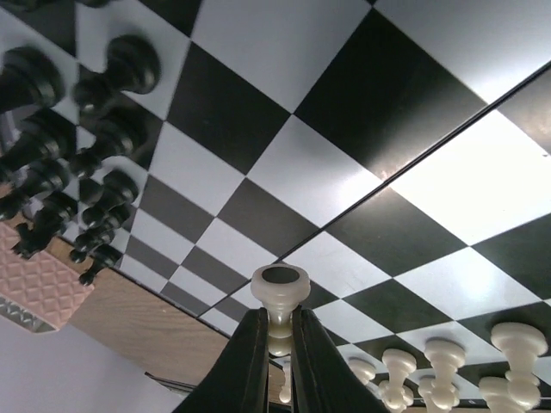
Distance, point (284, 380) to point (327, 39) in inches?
13.4 in
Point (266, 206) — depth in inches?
4.7 in
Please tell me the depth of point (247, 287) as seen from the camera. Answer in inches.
6.9 in
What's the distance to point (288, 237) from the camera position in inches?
5.1 in
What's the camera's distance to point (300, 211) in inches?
4.5 in
